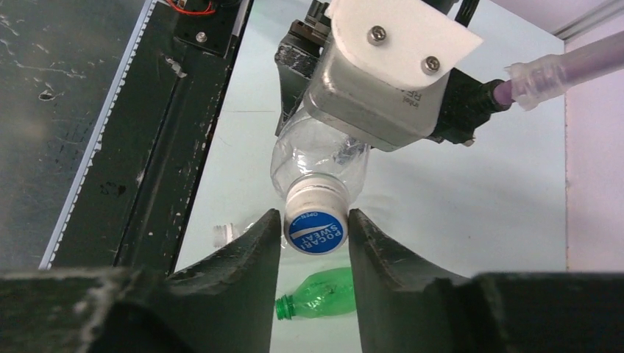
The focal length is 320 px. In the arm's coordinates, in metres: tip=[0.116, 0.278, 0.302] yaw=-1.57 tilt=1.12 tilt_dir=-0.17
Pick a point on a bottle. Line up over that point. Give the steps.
Bottle: at (324, 297)
Spot straight below the gripper: (313, 214)
Gap right in the picture ≈ 0.103 m
Gap up in the picture ≈ -0.080 m
Picture right, in the arm's axes = (cos(yaw), sin(yaw)) = (cos(-1.57), sin(-1.57)) = (0.001, -1.000)
Picture up, in the arm's axes = (-sin(yaw), cos(yaw)) = (1.000, 0.001)
Move = gap right × picture right + gap up × picture up = 0.103 × (0.001, -1.000) + (-0.080) × (1.000, 0.001) = (-0.080, -0.103) m
Goal = tip + move = (0.116, 0.278) + (-0.080, -0.103) = (0.036, 0.175) m
Length of the move = √((-0.080)² + (-0.103)²) = 0.130 m
Already lined up (within 0.02 m)? 0.130 ≥ 0.02, so no
